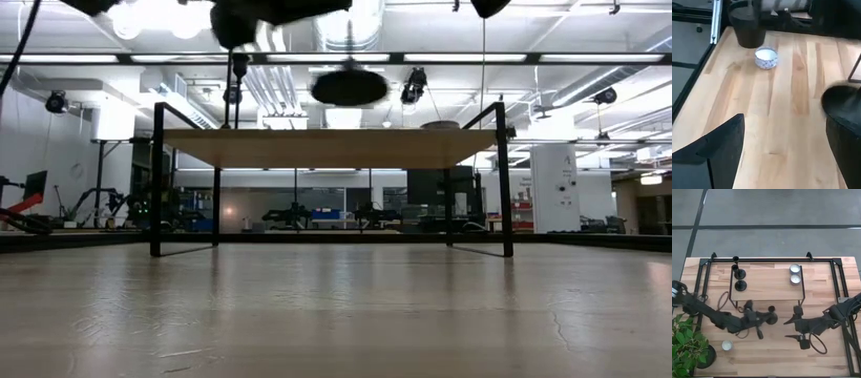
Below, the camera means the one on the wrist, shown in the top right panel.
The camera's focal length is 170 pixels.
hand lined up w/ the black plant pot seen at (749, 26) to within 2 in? No.
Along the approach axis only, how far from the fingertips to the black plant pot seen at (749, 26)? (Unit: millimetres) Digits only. 383
